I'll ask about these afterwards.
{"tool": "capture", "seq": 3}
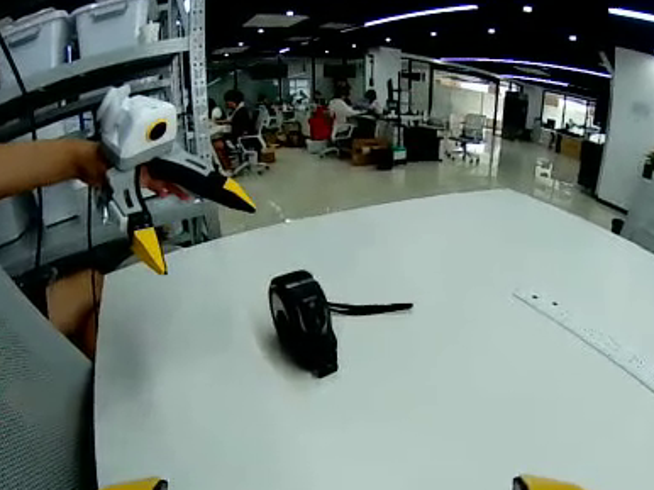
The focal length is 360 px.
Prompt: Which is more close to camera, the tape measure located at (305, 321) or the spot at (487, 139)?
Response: The tape measure located at (305, 321)

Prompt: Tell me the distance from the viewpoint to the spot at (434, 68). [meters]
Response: 5.7 m

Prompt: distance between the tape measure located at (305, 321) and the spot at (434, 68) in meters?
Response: 6.6 m

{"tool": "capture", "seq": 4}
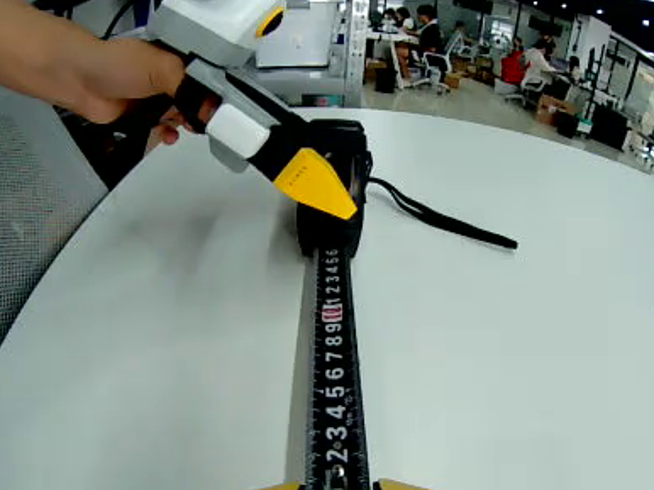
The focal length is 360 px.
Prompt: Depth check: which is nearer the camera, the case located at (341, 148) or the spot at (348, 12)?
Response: The case located at (341, 148)

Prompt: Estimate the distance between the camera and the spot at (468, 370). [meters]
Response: 0.2 m

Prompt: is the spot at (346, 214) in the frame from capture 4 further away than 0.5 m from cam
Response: No

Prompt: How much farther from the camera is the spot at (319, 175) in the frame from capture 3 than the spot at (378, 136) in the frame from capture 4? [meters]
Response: 4.0 m

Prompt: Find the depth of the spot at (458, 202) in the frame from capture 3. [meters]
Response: 0.9 m

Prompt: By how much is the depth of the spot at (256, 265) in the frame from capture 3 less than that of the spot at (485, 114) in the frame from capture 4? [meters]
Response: 3.0 m

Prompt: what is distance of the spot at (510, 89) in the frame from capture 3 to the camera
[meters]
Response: 5.7 m

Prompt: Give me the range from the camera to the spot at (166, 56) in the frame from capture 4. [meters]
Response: 0.2 m

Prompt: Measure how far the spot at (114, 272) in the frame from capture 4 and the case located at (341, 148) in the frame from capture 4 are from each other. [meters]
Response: 0.2 m

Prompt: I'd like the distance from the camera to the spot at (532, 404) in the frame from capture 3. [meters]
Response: 0.3 m

